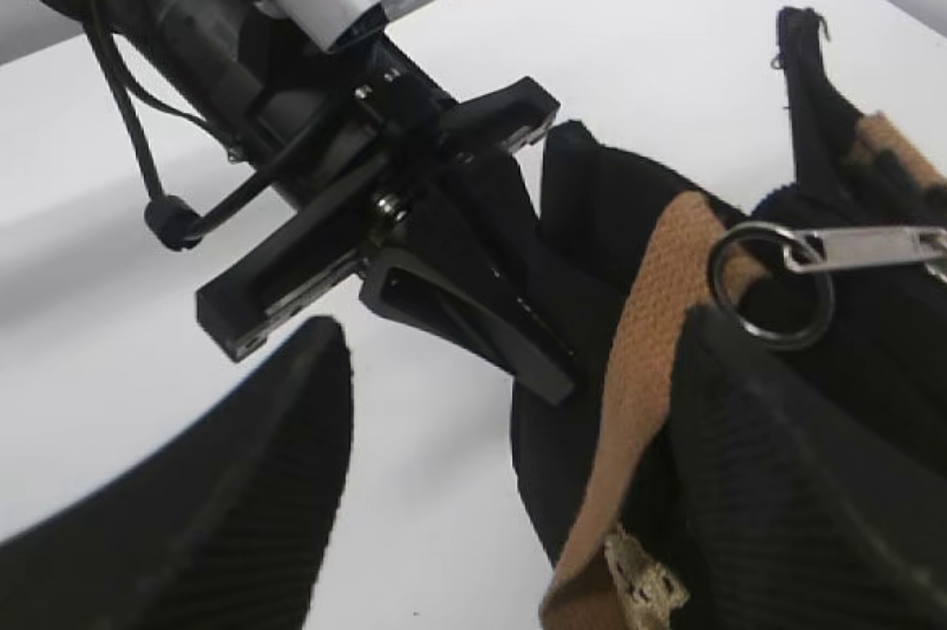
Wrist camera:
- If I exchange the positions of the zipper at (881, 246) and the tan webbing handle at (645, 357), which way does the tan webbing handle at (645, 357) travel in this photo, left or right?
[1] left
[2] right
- [2] right
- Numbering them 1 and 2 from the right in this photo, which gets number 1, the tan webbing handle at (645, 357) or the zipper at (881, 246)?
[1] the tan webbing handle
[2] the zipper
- [2] the zipper
